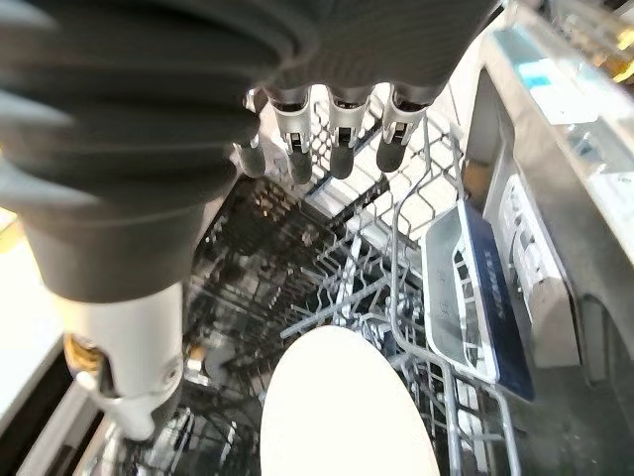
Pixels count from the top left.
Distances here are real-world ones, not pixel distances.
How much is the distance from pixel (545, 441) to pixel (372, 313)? 16.7 centimeters
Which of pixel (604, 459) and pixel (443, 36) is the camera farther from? pixel (604, 459)
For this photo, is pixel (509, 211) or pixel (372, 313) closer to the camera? pixel (509, 211)
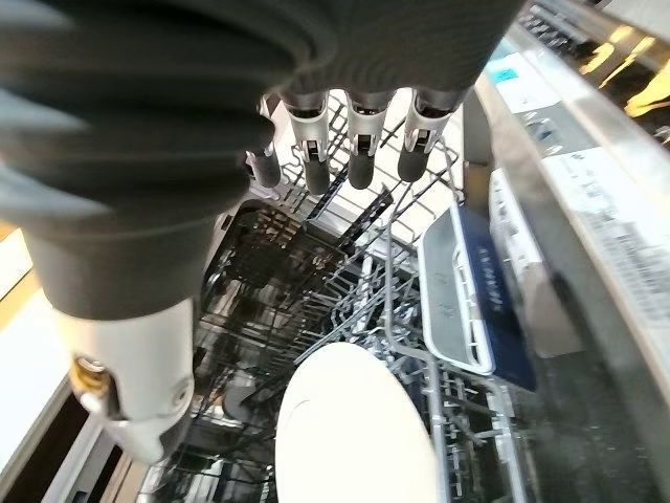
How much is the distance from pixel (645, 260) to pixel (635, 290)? 1.3 centimeters
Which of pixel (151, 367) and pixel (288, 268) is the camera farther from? pixel (288, 268)
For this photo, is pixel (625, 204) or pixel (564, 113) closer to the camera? pixel (625, 204)
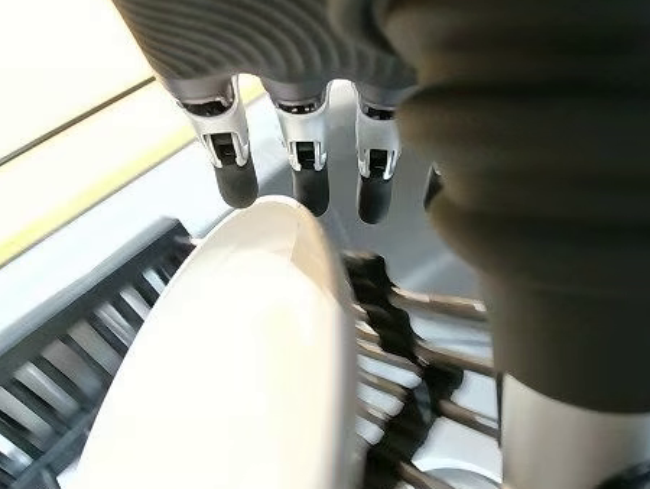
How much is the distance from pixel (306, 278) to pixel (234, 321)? 5.3 centimeters
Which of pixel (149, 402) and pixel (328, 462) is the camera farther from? pixel (149, 402)
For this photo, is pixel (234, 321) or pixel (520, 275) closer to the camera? pixel (520, 275)
